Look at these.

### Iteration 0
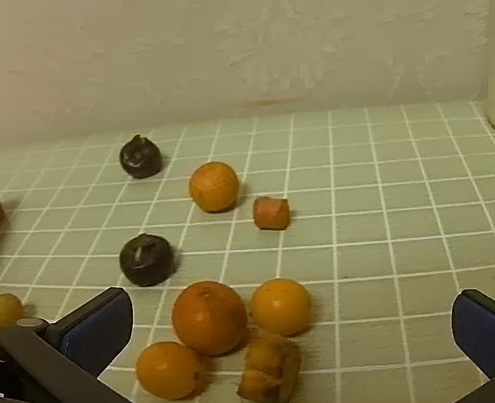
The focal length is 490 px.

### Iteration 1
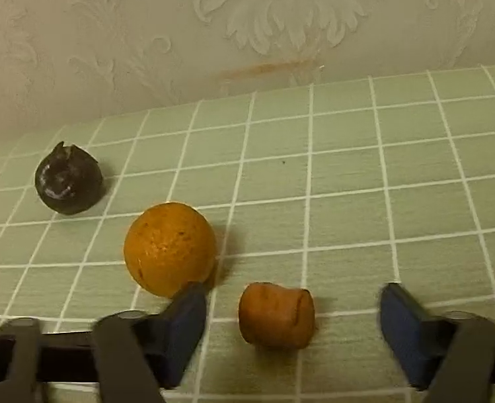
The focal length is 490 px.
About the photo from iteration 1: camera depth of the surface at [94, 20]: 33 centimetres
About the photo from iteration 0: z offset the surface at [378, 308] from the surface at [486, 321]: 18 centimetres
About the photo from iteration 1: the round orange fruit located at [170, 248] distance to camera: 19 centimetres
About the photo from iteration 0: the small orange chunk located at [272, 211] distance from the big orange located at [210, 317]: 11 centimetres
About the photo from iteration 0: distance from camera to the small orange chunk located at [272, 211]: 35 centimetres
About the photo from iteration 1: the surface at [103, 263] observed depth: 24 centimetres
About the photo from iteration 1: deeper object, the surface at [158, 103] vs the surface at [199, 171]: the surface at [158, 103]
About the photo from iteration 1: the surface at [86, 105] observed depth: 38 centimetres
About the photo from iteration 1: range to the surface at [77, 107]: 38 centimetres
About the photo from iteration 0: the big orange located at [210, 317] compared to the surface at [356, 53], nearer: the big orange located at [210, 317]
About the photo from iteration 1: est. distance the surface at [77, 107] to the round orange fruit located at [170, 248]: 24 centimetres
